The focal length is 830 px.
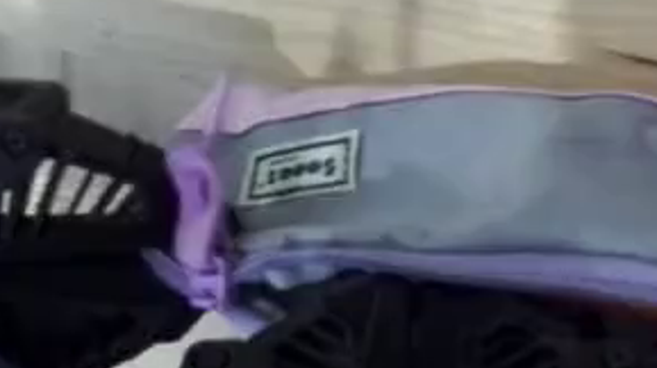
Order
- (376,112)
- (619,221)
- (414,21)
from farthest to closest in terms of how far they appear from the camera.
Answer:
1. (414,21)
2. (376,112)
3. (619,221)

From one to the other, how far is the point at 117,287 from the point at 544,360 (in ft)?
0.429

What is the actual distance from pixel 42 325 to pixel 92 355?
0.62 inches

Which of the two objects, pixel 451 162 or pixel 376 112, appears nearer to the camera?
pixel 451 162

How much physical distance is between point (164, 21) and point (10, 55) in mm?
72

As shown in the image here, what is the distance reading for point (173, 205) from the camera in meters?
0.229

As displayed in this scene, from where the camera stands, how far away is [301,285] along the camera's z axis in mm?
229

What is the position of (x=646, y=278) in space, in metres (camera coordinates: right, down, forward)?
(0.079, 0.023, 0.199)

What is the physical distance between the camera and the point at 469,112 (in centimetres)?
23.9

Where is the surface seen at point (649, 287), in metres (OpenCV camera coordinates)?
(0.079, 0.025, 0.199)

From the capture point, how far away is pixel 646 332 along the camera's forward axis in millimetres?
226

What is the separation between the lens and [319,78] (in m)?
0.300

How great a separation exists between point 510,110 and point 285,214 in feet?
0.231

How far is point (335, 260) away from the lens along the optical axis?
0.224m

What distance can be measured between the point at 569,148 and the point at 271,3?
128 mm

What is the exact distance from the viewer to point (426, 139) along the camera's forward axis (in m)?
0.239

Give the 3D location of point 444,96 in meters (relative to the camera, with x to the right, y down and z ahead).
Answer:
(0.035, -0.026, 0.247)

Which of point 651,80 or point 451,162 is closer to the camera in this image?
point 451,162

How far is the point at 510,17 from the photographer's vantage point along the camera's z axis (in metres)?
0.270

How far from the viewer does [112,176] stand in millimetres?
222

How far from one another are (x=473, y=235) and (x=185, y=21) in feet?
0.493

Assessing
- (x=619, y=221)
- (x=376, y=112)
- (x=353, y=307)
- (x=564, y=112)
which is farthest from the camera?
(x=376, y=112)

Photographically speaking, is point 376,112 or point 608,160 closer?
point 608,160
